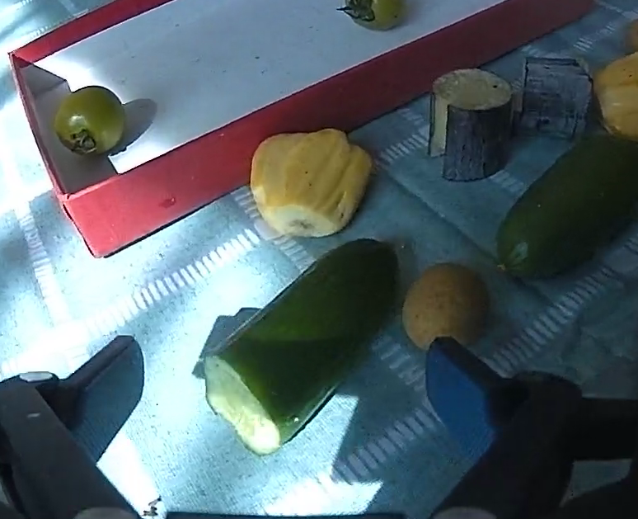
**Question:** What distance separates the point at (240, 63) from the camera?
**Answer:** 33.0 cm.

**Question:** What's the range from the camera to the red tray @ (503, 29)? Write "unknown" for anything that's not in the picture.
**Answer:** 28.8 cm.

**Question:** What's the distance from my viewpoint to the point at (579, 301)?
**Answer:** 19.6 cm.

